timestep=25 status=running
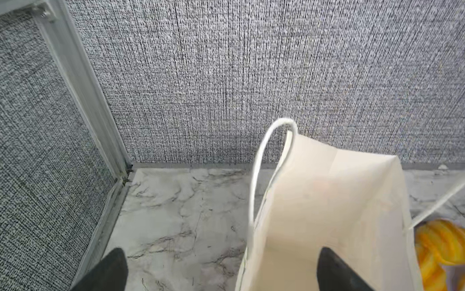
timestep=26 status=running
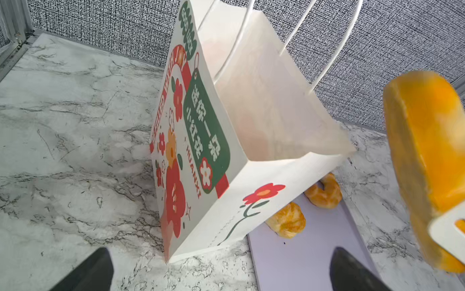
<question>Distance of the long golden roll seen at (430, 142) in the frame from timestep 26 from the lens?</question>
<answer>12.3 centimeters.</answer>
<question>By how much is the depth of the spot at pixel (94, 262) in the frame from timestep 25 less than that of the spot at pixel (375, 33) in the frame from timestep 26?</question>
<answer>17.2 centimeters.</answer>
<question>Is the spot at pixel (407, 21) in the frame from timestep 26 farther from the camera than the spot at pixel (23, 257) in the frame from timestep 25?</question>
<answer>Yes.</answer>
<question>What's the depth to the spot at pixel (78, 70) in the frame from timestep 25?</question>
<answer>39.8 centimeters.</answer>
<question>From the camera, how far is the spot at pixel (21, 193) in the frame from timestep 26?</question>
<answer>28.6 centimeters.</answer>
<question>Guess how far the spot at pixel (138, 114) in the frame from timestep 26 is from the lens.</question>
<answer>43.3 centimeters.</answer>
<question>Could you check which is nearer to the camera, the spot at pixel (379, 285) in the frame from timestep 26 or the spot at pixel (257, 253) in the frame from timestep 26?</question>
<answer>The spot at pixel (379, 285) in the frame from timestep 26.</answer>
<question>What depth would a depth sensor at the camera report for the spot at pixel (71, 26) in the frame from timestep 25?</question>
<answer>36.0 centimeters.</answer>
